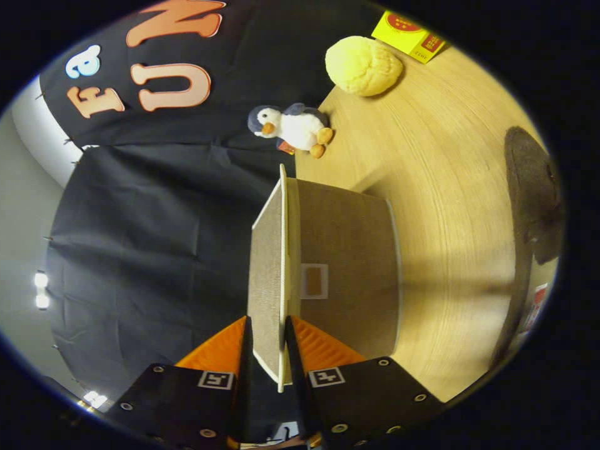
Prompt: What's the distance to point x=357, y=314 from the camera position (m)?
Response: 0.205m

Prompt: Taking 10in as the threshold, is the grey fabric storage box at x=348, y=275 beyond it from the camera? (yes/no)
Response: No

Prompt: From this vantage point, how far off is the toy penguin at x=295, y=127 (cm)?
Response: 47.5cm

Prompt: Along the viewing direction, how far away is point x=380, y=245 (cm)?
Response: 26.1cm

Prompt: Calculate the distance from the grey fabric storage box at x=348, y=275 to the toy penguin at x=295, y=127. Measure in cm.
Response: 43.8cm

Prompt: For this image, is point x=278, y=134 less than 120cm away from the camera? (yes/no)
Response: Yes

